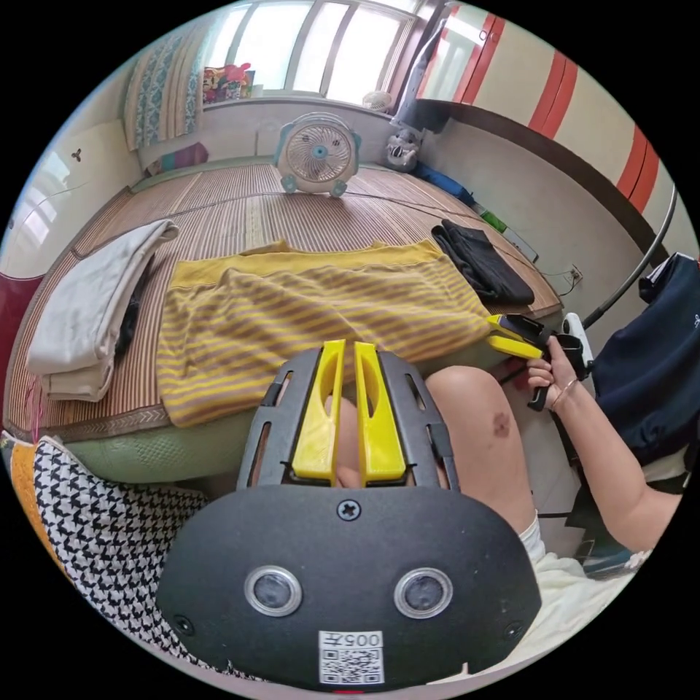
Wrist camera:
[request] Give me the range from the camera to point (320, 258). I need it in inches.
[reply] roughly 16 inches
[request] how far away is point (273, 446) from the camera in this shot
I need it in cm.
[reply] roughly 7 centimetres
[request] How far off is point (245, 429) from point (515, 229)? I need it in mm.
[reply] roughly 1821 millimetres
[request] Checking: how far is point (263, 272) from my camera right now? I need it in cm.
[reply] roughly 35 centimetres
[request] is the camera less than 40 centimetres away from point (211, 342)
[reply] yes
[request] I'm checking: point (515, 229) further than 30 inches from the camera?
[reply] yes
